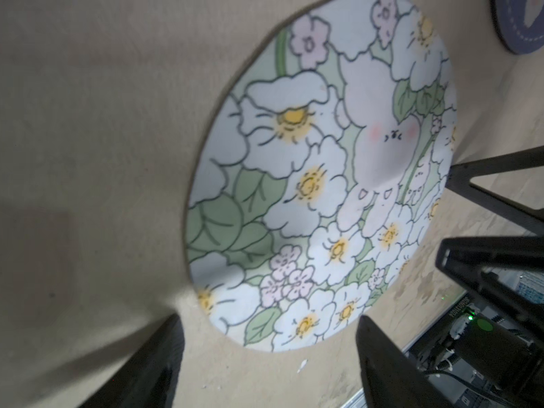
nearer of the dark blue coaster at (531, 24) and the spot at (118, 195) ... the spot at (118, 195)
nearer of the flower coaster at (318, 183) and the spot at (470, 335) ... the flower coaster at (318, 183)
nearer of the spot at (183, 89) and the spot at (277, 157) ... the spot at (183, 89)
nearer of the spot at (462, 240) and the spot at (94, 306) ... the spot at (94, 306)
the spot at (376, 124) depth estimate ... 4.1 in
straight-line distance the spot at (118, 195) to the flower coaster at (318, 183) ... 2.9 in
